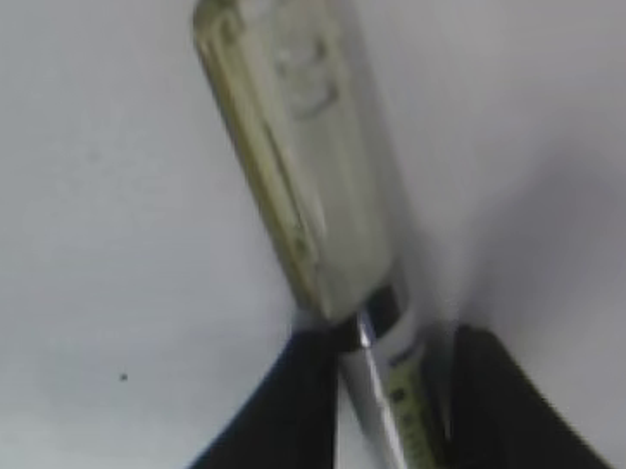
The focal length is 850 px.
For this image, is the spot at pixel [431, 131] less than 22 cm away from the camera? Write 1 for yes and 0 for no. 1
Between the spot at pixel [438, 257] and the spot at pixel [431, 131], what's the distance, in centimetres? 1.8
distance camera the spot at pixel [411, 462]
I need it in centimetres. 11.8
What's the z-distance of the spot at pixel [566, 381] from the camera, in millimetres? 120
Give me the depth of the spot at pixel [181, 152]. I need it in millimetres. 101
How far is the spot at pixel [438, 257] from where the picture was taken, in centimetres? 10.8
